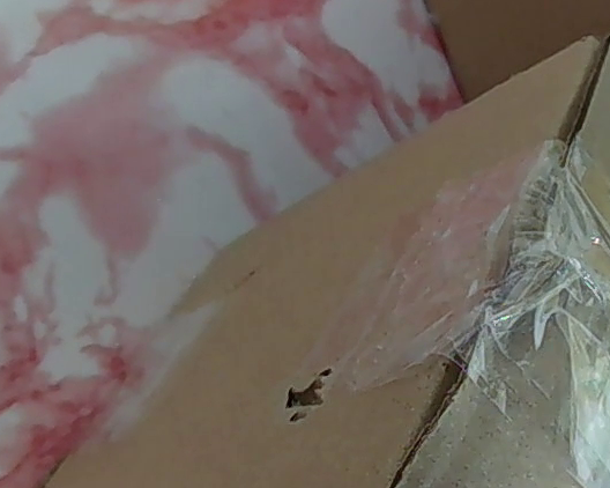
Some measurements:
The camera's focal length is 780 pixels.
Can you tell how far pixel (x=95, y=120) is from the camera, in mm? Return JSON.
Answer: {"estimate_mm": 259}
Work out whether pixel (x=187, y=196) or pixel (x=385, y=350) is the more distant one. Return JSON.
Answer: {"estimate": "pixel (x=187, y=196)"}
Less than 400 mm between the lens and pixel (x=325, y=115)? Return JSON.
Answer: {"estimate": true}
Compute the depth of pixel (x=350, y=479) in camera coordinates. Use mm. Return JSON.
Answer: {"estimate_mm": 97}
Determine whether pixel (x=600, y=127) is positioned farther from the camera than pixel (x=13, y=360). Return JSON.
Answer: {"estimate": false}
